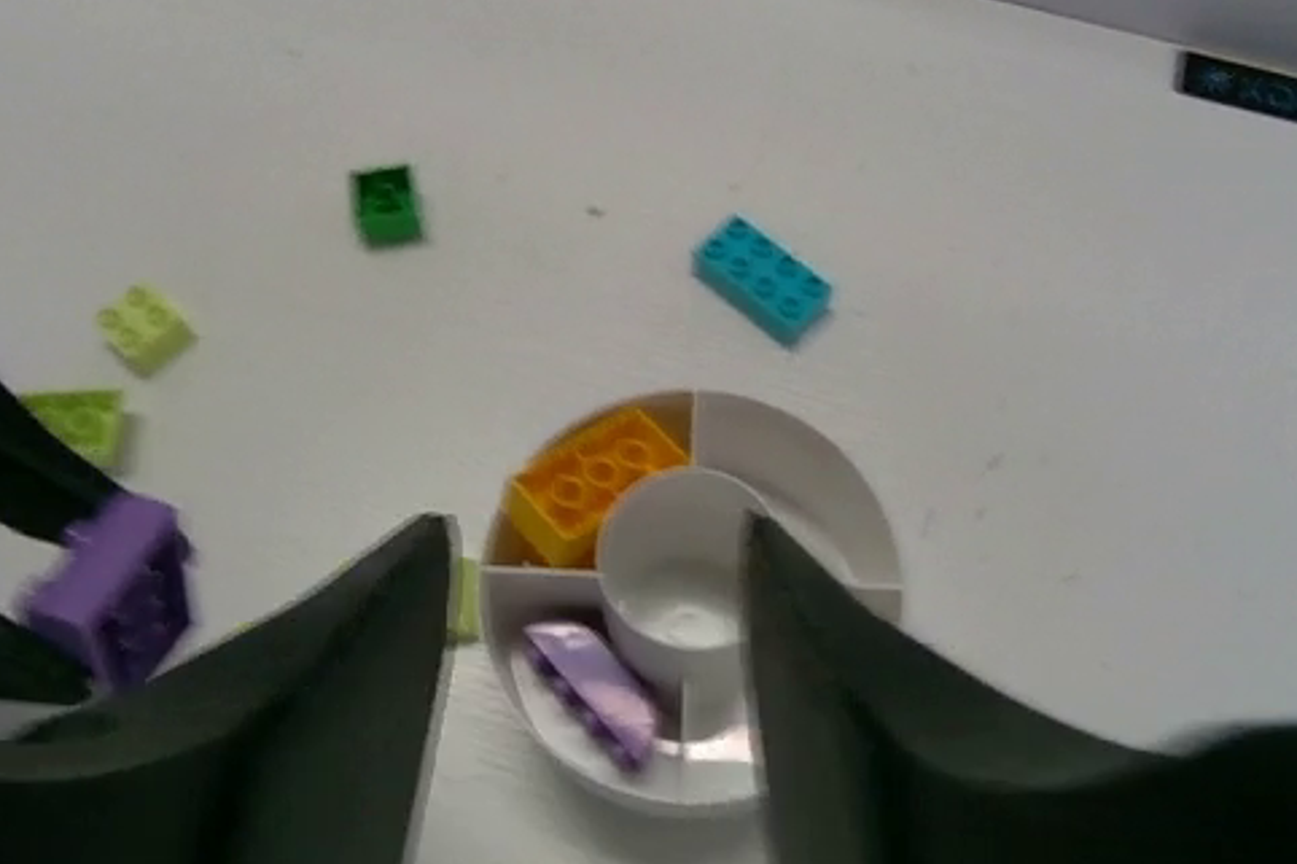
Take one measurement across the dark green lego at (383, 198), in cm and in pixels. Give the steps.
True span: about 3.8 cm
Edge pixels: (380, 171), (390, 243)
Span in pixels = sqrt((390 - 380)^2 + (243 - 171)^2) = 73 px
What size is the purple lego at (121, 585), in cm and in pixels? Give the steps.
True span: about 3.5 cm
Edge pixels: (71, 652), (174, 518)
Span in pixels = sqrt((174 - 71)^2 + (652 - 518)^2) = 169 px
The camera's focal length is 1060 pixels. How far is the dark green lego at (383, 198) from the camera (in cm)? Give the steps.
Distance = focal length * true span / span in pixels = 1060 * 3.8 / 73 = 55.2 cm
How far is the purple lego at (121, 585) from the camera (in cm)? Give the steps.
Distance = focal length * true span / span in pixels = 1060 * 3.5 / 169 = 22.0 cm
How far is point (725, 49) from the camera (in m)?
0.59
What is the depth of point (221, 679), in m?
0.09
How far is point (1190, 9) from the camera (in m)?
0.57
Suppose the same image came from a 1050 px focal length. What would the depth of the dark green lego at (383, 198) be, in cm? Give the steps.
Distance = focal length * true span / span in pixels = 1050 * 3.8 / 73 = 54.7 cm
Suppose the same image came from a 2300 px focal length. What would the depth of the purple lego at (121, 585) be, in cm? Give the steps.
Distance = focal length * true span / span in pixels = 2300 * 3.5 / 169 = 47.6 cm
